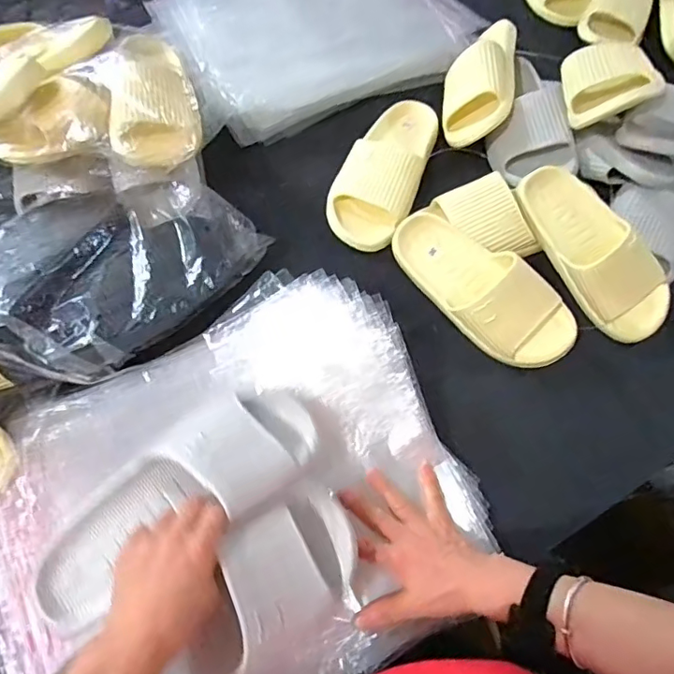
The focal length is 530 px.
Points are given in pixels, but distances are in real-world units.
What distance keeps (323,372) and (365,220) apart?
243 mm

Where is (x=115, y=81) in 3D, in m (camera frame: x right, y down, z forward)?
(-0.255, -0.293, 0.609)

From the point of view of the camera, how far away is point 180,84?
63.5 centimetres

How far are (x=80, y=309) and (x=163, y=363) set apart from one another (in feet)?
0.312

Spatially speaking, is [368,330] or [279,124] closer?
[368,330]

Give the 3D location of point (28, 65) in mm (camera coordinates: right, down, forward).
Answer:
(-351, -309, 603)

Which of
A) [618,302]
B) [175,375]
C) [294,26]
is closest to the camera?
[175,375]

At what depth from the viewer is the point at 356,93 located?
30.12 inches

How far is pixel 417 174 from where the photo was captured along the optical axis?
702mm

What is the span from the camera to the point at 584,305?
25.91 inches

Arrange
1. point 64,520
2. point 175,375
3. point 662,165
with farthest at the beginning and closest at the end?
1. point 662,165
2. point 175,375
3. point 64,520

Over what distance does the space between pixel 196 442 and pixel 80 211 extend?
32.8cm

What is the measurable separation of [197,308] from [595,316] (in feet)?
1.556

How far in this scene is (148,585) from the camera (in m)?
0.362

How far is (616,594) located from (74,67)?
75.6cm

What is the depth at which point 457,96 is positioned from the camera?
0.766 metres

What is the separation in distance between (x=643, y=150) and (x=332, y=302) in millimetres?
457

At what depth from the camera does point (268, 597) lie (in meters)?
0.401

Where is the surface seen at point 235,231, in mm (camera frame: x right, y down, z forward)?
(-124, -129, 648)

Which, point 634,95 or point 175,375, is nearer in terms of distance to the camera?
point 175,375

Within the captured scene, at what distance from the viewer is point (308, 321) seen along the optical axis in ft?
1.849

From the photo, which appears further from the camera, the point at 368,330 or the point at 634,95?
the point at 634,95

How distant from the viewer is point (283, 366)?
1.807ft
